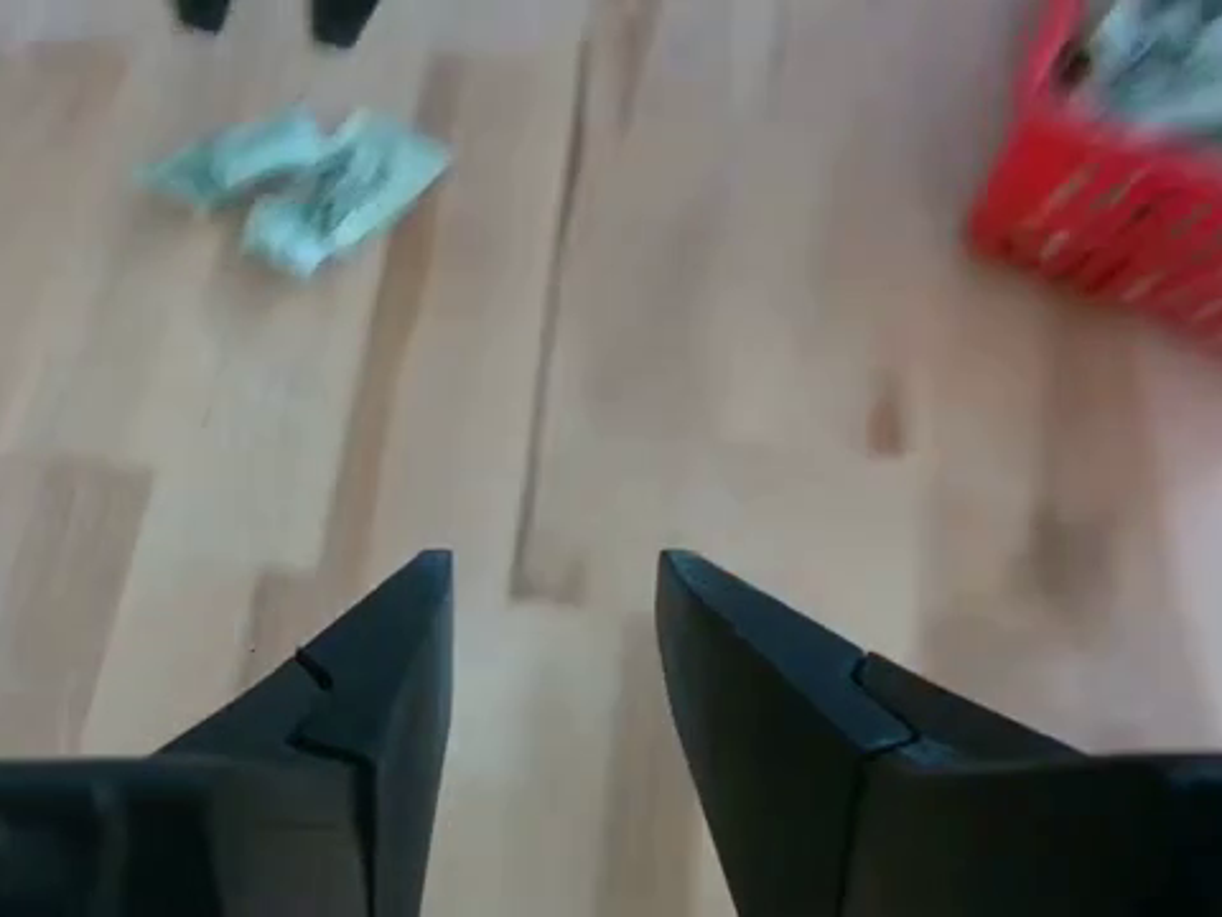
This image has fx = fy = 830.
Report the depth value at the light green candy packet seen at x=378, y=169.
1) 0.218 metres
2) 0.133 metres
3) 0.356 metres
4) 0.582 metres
1) 0.218 metres
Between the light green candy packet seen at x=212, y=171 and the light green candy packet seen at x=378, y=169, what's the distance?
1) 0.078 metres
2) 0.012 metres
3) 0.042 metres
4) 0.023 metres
3) 0.042 metres
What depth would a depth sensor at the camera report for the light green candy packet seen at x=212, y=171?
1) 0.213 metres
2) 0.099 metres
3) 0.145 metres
1) 0.213 metres
